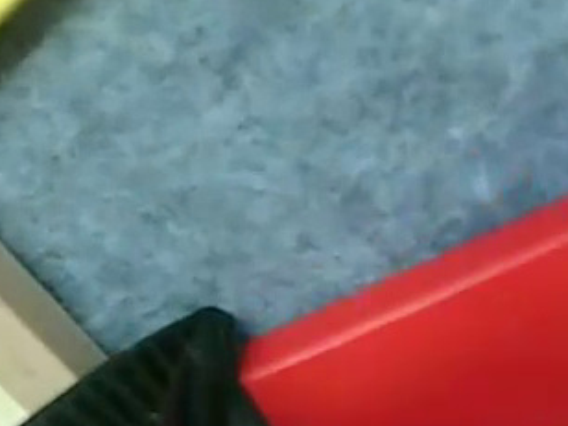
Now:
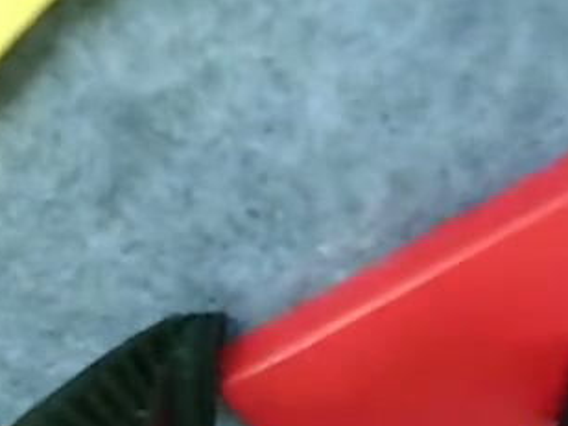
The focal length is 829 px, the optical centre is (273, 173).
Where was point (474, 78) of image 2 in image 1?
out of view
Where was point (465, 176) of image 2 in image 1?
out of view
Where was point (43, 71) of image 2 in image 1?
out of view
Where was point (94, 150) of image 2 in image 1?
[218, 11]
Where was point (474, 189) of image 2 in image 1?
out of view
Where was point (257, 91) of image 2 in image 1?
out of view
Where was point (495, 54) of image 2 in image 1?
out of view
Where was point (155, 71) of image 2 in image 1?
out of view
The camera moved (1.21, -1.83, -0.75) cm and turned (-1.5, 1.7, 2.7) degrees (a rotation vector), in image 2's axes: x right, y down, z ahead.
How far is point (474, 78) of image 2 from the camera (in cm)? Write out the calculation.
Match in image 1: out of view, so can't triangulate
Depth by eye ≈ 10.3 cm
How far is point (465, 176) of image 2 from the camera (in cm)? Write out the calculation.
Match in image 1: out of view, so can't triangulate
Depth by eye ≈ 10.8 cm
